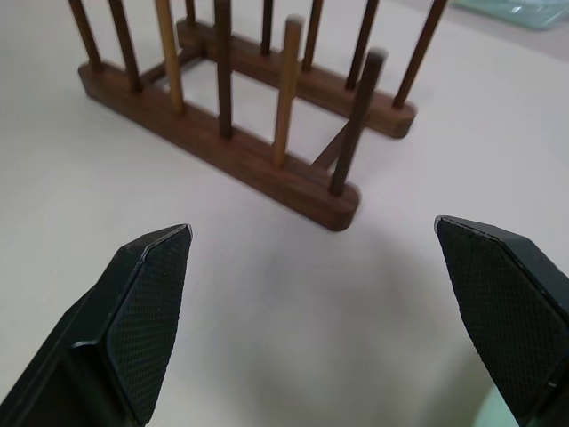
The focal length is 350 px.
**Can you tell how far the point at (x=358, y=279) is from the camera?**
0.176 metres.

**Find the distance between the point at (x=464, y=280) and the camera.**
0.087 metres.

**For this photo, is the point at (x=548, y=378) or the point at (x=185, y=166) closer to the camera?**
The point at (x=548, y=378).

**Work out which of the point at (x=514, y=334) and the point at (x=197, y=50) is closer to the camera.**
The point at (x=514, y=334).

